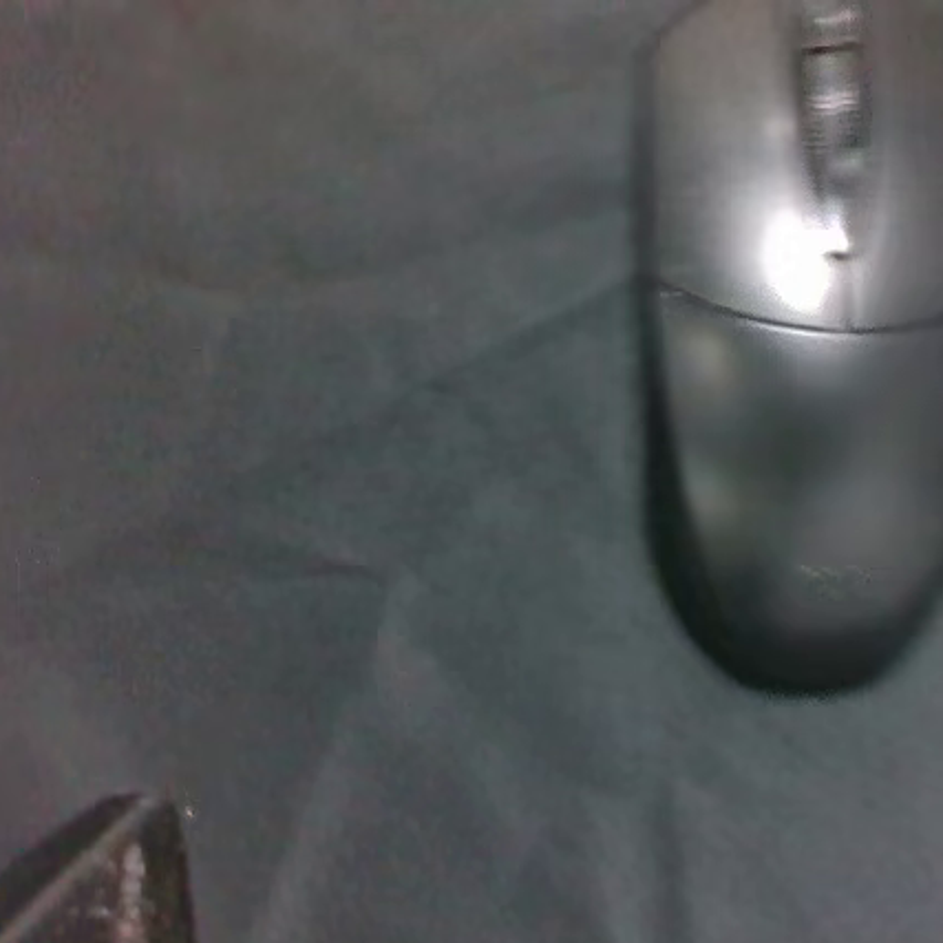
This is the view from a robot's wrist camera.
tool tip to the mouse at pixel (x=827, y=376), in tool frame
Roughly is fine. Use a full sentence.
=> Expressed in the hand's own frame, the displacement to the mouse at pixel (x=827, y=376) is 25mm to the right, 18mm up and 97mm forward.
